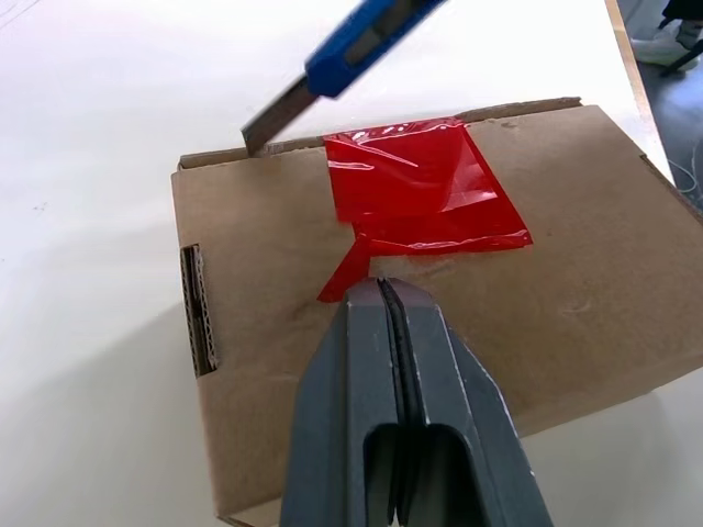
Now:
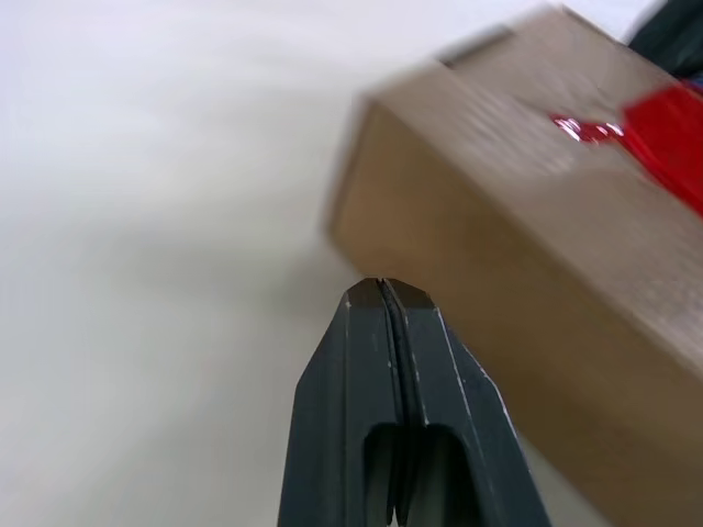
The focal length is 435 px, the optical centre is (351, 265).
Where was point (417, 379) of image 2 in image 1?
on the gripper
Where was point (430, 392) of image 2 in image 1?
on the gripper
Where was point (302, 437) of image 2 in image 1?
on the gripper
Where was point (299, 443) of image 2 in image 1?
on the gripper
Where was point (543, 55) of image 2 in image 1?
[227, 252]
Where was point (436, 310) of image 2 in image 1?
on the gripper
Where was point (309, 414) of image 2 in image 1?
on the gripper
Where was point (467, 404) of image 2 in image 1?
on the gripper
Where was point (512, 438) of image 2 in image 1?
on the gripper
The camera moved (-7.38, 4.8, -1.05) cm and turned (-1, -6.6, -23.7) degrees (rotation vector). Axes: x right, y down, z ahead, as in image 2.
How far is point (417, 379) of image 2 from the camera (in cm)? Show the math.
In image 1: it moves with the camera, so can't triangulate
Estimated depth ≈ 6.0 cm
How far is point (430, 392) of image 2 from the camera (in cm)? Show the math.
In image 1: it moves with the camera, so can't triangulate
Estimated depth ≈ 5.9 cm
